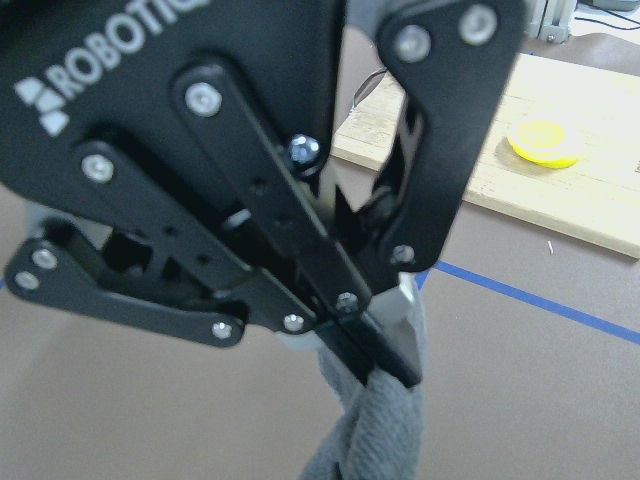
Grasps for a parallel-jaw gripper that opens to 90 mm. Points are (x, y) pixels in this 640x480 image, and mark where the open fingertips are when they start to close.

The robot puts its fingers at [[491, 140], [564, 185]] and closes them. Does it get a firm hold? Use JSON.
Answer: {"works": false, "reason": "slips"}

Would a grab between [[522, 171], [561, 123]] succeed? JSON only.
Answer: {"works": true}

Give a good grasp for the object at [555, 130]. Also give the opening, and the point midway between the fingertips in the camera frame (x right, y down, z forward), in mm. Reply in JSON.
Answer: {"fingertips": [[497, 138], [591, 157]], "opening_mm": 90, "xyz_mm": [226, -93, 472]}

